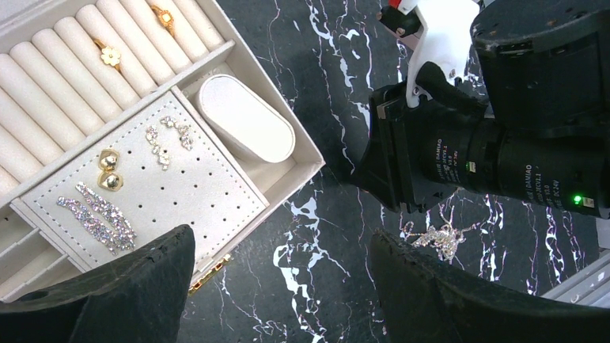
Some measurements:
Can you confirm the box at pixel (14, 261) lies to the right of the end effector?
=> No
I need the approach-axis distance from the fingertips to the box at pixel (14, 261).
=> 0.8 centimetres
